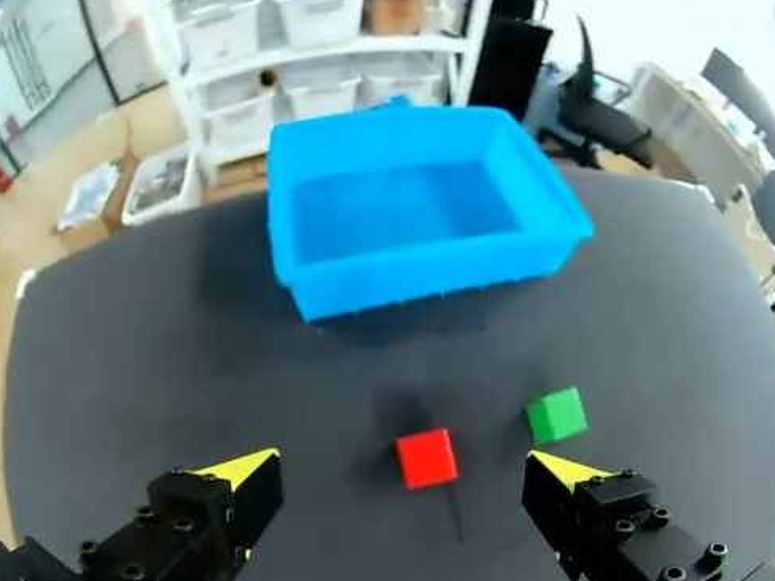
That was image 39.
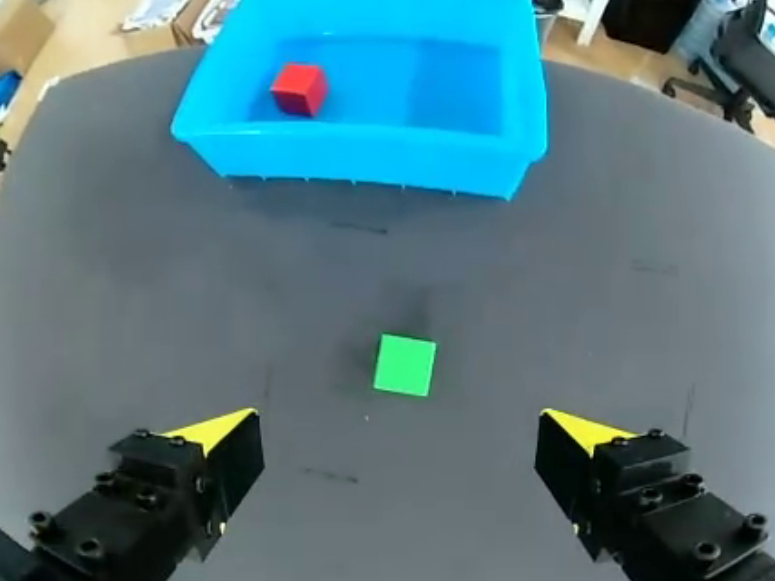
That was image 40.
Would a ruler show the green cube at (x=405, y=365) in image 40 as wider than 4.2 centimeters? No.
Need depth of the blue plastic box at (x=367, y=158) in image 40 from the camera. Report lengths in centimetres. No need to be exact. 22 centimeters or so.
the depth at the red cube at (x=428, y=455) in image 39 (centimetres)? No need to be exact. 19 centimeters or so.
